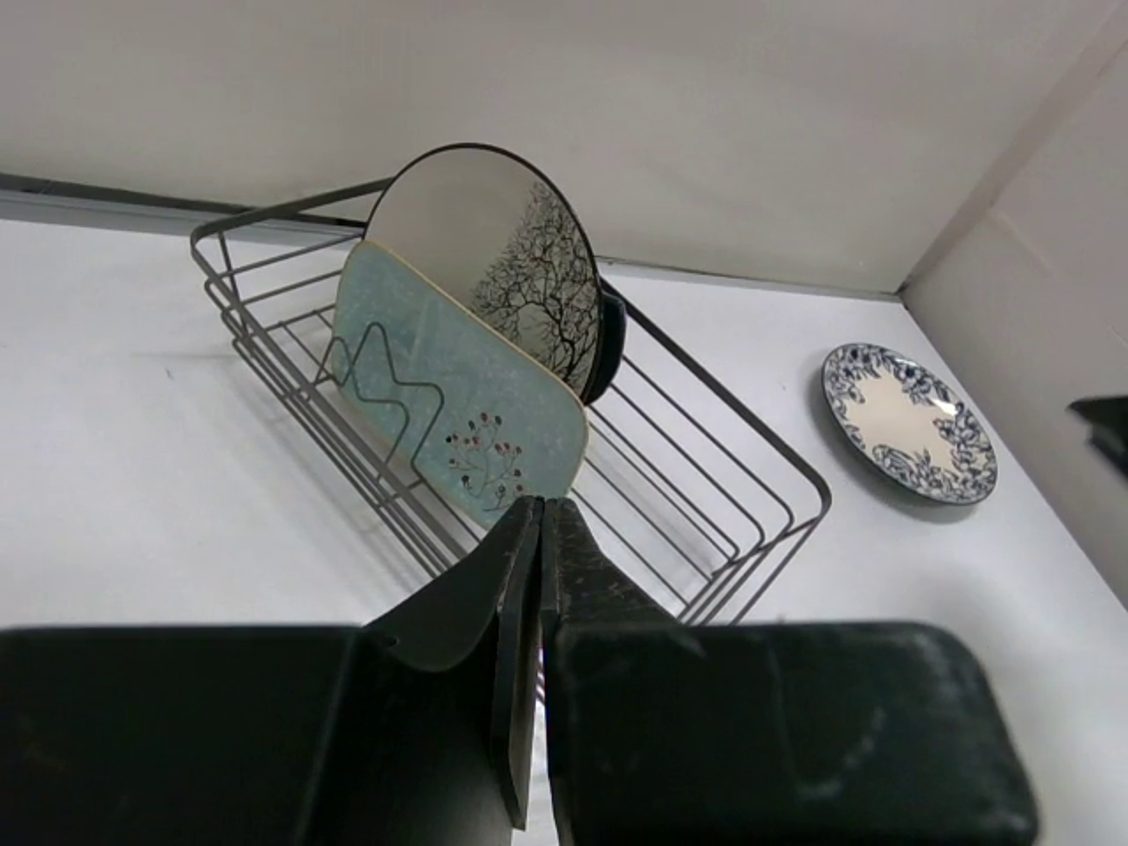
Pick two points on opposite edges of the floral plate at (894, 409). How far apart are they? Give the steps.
True size ≈ 21.7 cm
Edges: (830, 353), (988, 494)
Apparent size = √((988 - 830)² + (494 - 353)²) = 212 px
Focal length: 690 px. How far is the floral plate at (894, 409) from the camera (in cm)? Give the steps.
Distance = focal length × true size / apparent size = 690 × 21.7 / 212 = 70.6 cm
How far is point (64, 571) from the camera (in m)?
0.386
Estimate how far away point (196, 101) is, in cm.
54.1
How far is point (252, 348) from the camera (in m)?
0.510
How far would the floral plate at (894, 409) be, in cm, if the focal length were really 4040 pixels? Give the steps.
Distance = focal length × true size / apparent size = 4040 × 21.7 / 212 = 413.5 cm
